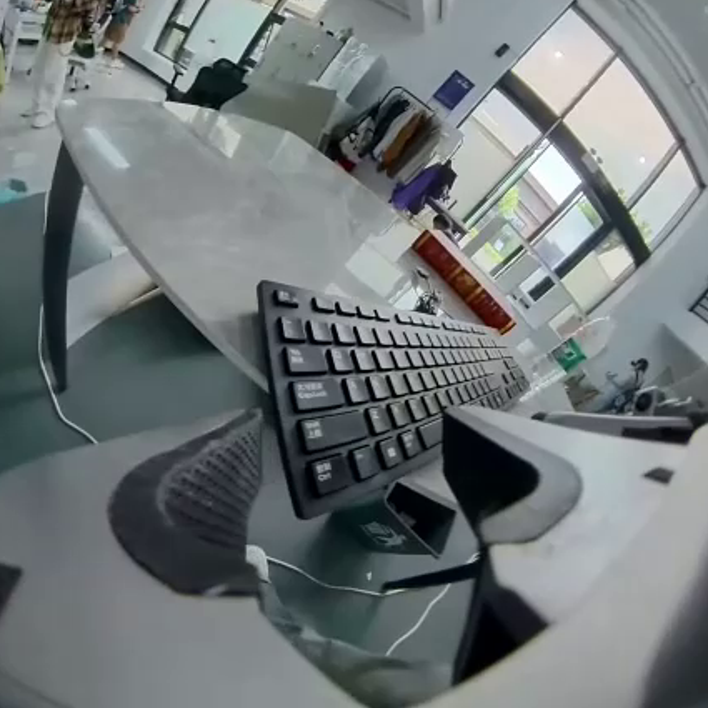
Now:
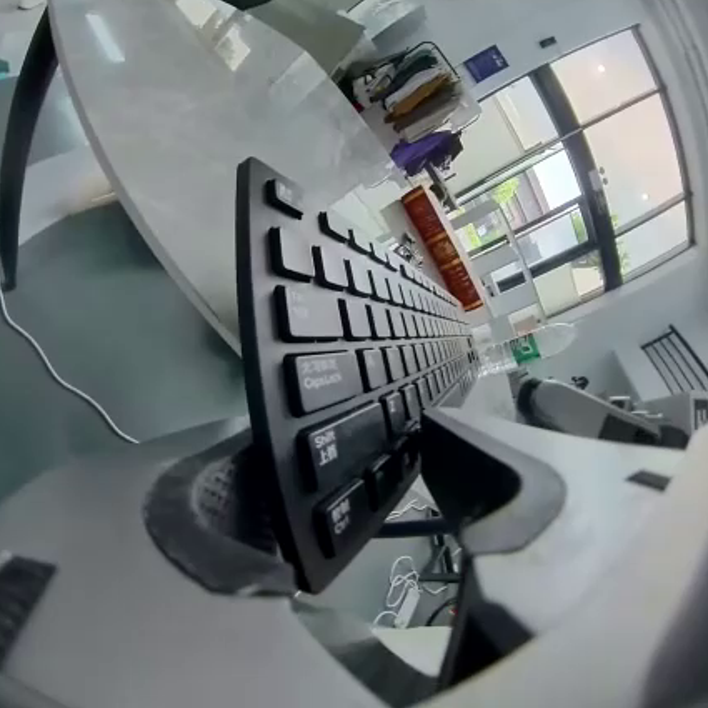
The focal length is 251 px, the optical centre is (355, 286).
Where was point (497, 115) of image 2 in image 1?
[479, 134]
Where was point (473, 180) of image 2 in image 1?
[476, 200]
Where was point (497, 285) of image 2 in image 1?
[529, 295]
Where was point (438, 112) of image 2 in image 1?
[424, 149]
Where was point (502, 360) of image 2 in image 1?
[550, 372]
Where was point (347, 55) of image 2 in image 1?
[328, 121]
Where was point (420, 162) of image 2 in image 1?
[421, 199]
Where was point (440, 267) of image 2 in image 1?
[466, 299]
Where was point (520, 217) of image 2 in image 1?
[532, 221]
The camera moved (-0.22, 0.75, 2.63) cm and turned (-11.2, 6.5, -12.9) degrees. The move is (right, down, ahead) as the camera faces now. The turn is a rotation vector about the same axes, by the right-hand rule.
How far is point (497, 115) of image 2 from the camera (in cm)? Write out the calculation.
In image 1: (479, 134)
Lens distortion: too large to triangulate
Estimated depth ≈ 251.8 cm
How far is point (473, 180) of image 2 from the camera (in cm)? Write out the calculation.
In image 1: (476, 200)
Lens distortion: too large to triangulate
Estimated depth ≈ 295.8 cm
